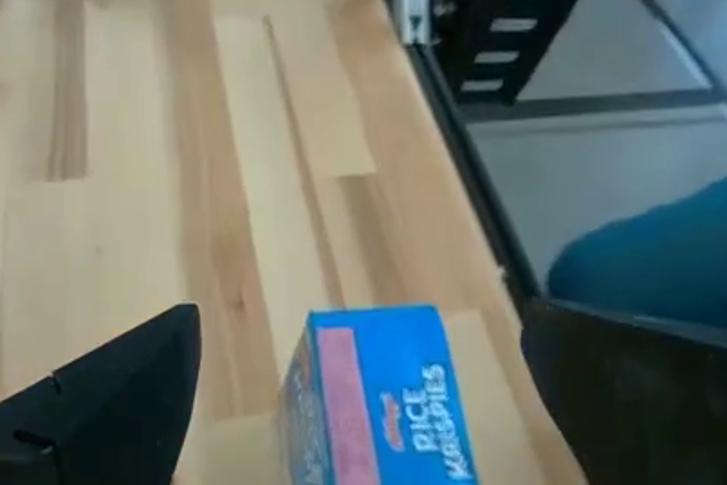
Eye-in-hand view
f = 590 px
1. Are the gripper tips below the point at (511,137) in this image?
Yes
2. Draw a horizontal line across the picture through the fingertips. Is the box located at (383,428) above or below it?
Below
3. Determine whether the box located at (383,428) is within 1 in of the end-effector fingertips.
No
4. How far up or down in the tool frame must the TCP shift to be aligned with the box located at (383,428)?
Down by 2.3 in
